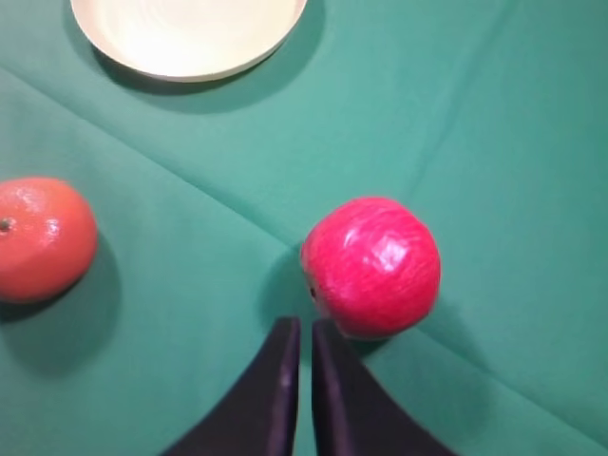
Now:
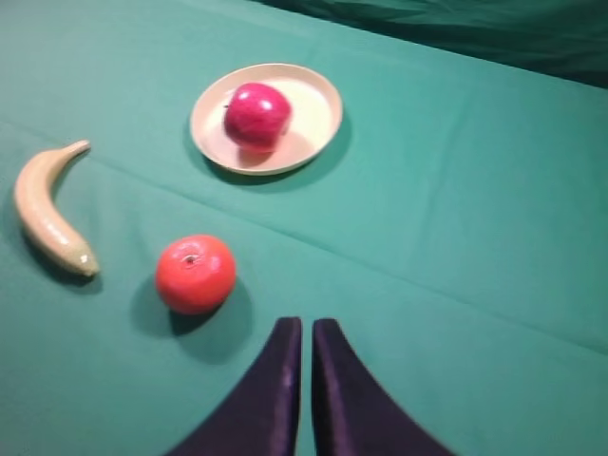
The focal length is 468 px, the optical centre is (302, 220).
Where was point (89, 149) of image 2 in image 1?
out of view
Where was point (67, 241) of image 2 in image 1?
out of view
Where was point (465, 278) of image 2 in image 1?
[449, 304]
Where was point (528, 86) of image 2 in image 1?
out of view
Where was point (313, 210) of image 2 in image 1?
[244, 149]
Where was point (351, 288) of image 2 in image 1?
[273, 290]
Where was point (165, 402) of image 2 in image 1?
out of view
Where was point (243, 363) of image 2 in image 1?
[87, 383]
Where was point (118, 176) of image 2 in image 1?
out of view
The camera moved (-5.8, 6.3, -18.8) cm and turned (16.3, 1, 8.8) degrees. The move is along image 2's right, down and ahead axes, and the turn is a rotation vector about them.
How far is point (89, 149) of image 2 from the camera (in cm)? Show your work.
Match in image 1: out of view, so can't triangulate
Estimated depth ≈ 59.0 cm
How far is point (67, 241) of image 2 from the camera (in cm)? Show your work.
Match in image 1: out of view, so can't triangulate
Estimated depth ≈ 48.1 cm
